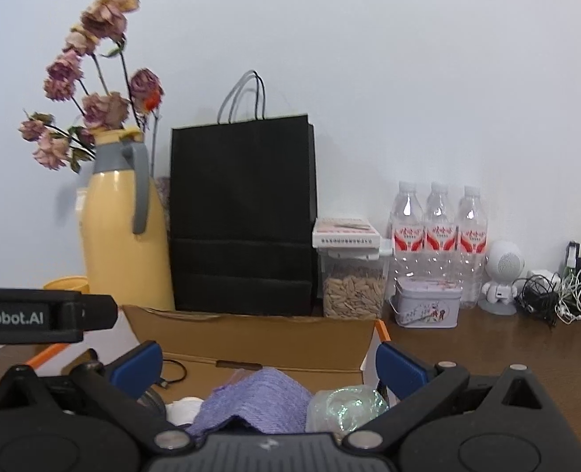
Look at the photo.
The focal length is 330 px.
Give the depth of the surface at x=259, y=67 relative to the camera. Use m.
0.593 meters
How far is the surface at x=357, y=40 to the surface at x=426, y=172? Use m.
0.288 meters
Compared with the surface at x=178, y=185, is the surface at x=244, y=414 closer to the camera?
Yes
Give the depth of the surface at x=357, y=40 relative to the camera. Use m.
0.553 meters
How far is the surface at x=426, y=172 from me, looking through this camera? Use m.
0.573 meters
Estimate how far from the lens the surface at x=291, y=292 is. Use m.
0.528 meters
